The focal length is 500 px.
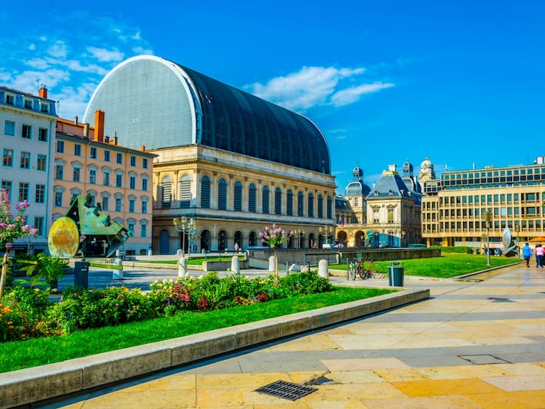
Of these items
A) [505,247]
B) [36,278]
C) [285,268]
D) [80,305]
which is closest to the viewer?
[80,305]

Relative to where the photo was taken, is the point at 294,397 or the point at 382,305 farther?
the point at 382,305

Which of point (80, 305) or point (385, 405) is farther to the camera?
point (80, 305)

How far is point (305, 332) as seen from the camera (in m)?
12.0

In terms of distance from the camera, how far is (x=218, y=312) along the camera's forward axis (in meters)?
12.6

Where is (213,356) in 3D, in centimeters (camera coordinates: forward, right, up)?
(955, -113, -290)

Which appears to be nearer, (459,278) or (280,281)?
(280,281)

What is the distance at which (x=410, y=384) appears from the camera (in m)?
7.75

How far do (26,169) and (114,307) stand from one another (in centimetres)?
4635

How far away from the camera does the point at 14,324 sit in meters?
9.53

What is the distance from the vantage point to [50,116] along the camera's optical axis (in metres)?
53.6

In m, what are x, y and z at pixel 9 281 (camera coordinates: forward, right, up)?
(15.16, -7.98, -2.33)

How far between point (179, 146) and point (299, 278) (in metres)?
64.1

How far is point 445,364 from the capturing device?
29.5ft

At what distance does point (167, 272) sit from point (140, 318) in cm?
2425

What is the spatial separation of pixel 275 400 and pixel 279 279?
38.0ft

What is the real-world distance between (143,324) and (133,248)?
5910 cm

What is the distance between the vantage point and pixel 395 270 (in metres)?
22.0

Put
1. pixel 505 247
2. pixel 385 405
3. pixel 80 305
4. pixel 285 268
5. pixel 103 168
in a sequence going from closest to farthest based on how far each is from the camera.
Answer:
pixel 385 405
pixel 80 305
pixel 285 268
pixel 103 168
pixel 505 247

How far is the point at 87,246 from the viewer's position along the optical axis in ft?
191

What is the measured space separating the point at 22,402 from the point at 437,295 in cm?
1762

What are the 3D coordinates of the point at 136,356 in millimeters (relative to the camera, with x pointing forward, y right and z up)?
(8070, -2190, -2450)

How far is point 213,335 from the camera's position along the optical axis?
9.63m
